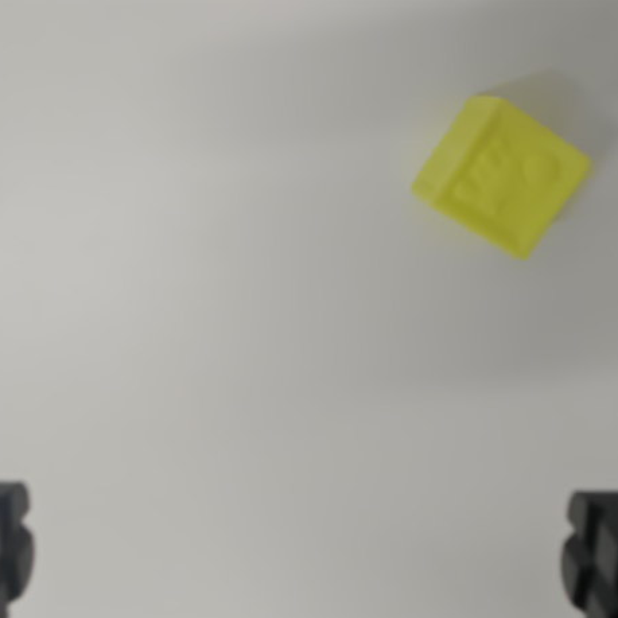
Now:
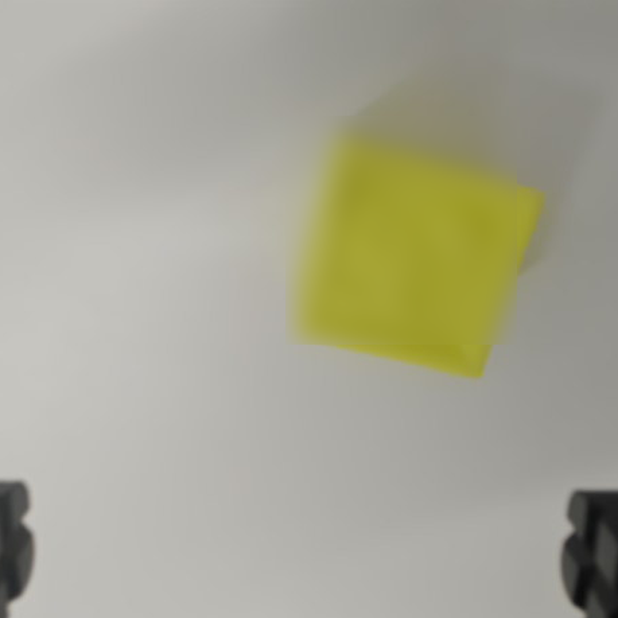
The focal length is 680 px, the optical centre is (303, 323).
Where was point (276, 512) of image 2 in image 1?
[339, 335]
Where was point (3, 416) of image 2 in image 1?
[189, 213]
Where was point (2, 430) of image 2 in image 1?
[184, 221]
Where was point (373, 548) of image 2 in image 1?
[392, 380]
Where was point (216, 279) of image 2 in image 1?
[361, 164]
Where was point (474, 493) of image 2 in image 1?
[469, 360]
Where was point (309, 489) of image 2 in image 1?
[366, 325]
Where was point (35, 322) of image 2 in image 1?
[236, 156]
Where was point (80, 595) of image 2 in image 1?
[187, 355]
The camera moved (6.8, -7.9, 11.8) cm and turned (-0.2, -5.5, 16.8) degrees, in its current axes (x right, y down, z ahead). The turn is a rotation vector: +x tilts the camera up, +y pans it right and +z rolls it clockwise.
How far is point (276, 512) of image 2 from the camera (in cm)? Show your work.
Same point in image 1: (339, 335)
Lens distortion: small
Without the rotation = (339, 335) rotated by (0.2, 5.5, -16.8) degrees = (406, 312)
Shift in y = 312 - 512 = -200 px
Pixels from centre = 312 - 323 = -11 px
Depth = (focal length × move down - pixels from centre × move ahead) / shift = (680 × (-7.9) - (-11) × 11.8) / (-200) = (-5372 - (-129.8)) / (-200) = -5242.2 / (-200) = 26.2 cm
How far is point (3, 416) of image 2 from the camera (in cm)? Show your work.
Same point in image 1: (189, 213)
Lens distortion: small
Without the rotation = (189, 213) rotated by (0.2, 5.5, -16.8) degrees = (228, 240)
Shift in x = 228 - 3 = 225 px
Pixels from centre = 228 - 303 = -75 px
Depth = (focal length × move right - pixels from centre × move ahead) / shift = (680 × 6.8 - (-75) × 11.8) / 225 = (4624 - (-885)) / 225 = 5509 / 225 = 24.5 cm
